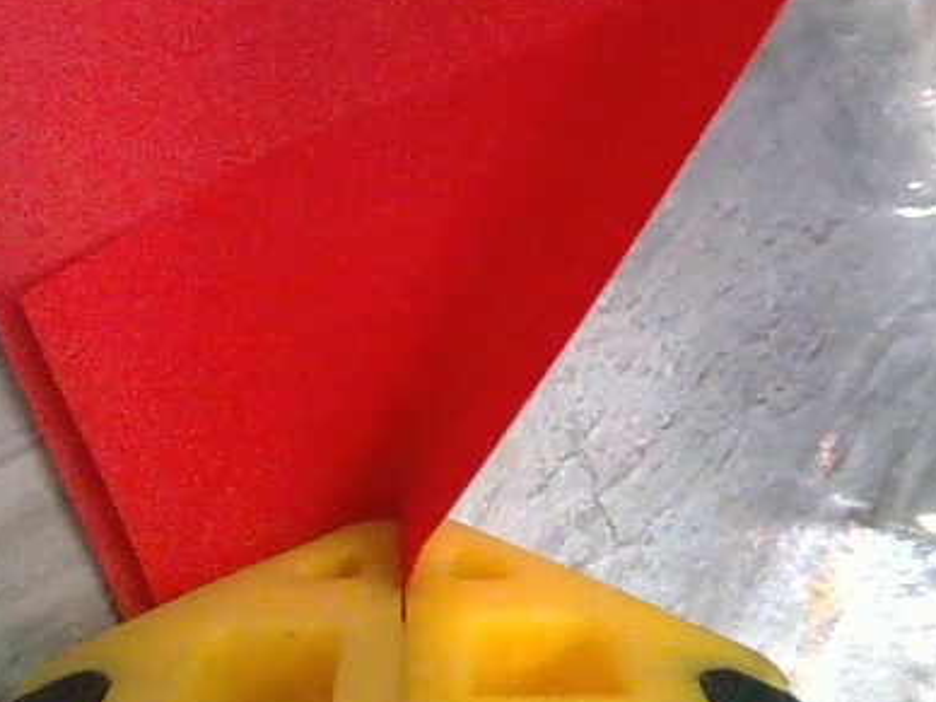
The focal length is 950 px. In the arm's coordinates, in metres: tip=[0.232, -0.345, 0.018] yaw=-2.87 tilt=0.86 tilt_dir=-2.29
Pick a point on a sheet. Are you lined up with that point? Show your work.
Sheet: pixel (324, 73)
Going straight down, the gripper lands at: (363, 561)
Gap right in the picture ≈ -0.006 m
Gap up in the picture ≈ 0.049 m
Picture right, in the arm's axes = (cos(yaw), sin(yaw)) = (cos(-2.87), sin(-2.87)) = (-0.963, -0.268)
Picture up, in the arm's axes = (-sin(yaw), cos(yaw)) = (0.268, -0.963)
Move = gap right · picture right + gap up · picture up = -0.006 · (-0.963, -0.268) + 0.049 · (0.268, -0.963) = (0.019, -0.046) m
New position = tip + move = (0.232, -0.345) + (0.019, -0.046) = (0.251, -0.391) m
Length of the move = √(0.019² + (-0.046)²) = 0.050 m
Lined up (within 0.02 m)? 0.050 ≥ 0.02, so no
